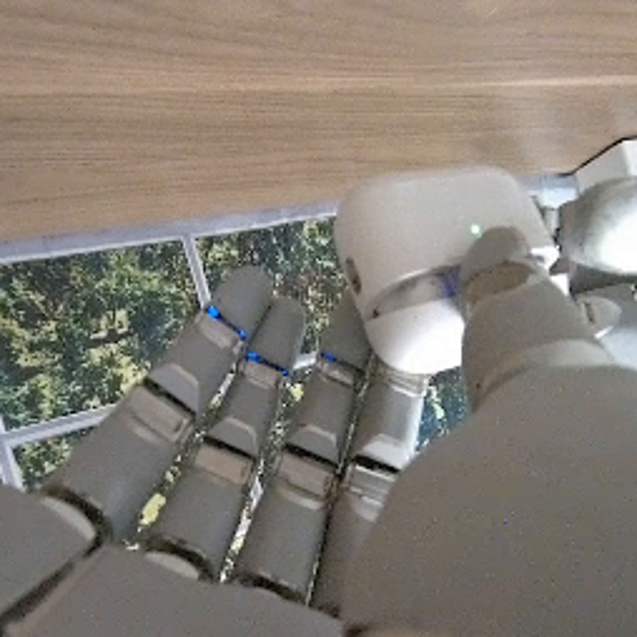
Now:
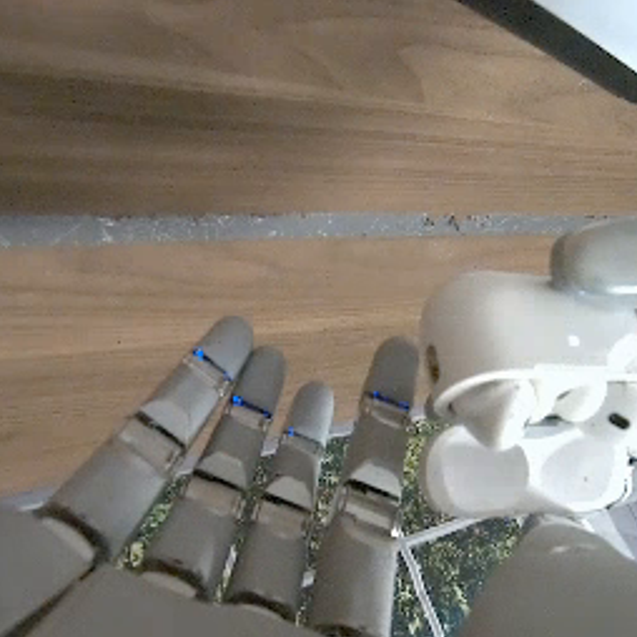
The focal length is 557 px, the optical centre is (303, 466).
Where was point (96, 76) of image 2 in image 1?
out of view
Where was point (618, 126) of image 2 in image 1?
out of view
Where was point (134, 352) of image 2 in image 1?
[116, 98]
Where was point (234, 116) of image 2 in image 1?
out of view
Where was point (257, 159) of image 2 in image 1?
out of view
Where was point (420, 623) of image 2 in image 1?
hidden
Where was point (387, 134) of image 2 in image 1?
out of view
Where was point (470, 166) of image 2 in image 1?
out of view
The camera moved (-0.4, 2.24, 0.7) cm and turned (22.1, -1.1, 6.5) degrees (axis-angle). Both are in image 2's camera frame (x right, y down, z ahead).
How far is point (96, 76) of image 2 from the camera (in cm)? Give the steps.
In image 1: out of view, so can't triangulate
Estimated depth: about 22.8 cm
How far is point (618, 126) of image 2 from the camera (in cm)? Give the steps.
In image 1: out of view, so can't triangulate
Estimated depth: about 40.3 cm
